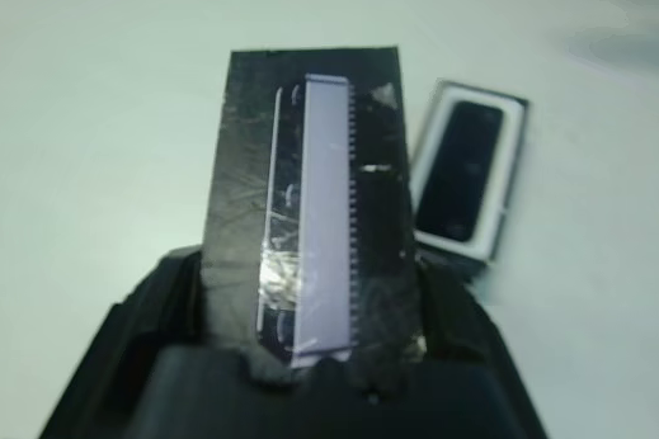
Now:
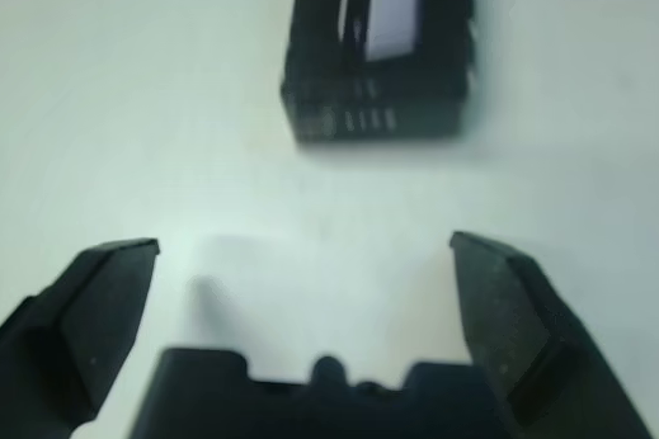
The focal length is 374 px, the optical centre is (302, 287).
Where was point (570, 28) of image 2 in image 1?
[573, 263]
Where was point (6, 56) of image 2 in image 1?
[194, 153]
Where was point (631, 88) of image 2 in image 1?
[604, 315]
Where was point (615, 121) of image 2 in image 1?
[588, 334]
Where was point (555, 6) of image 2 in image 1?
[567, 246]
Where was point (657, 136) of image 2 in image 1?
[613, 352]
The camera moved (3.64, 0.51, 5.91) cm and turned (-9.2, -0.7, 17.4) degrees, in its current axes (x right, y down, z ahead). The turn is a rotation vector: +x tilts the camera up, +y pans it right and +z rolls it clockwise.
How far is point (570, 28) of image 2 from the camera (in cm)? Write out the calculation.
Same point in image 1: (573, 263)
Lens distortion: too large to triangulate
Depth by eye ≈ 12.7 cm
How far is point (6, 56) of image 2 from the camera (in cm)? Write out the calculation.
Same point in image 1: (194, 153)
Lens distortion: too large to triangulate
Depth by eye ≈ 15.7 cm
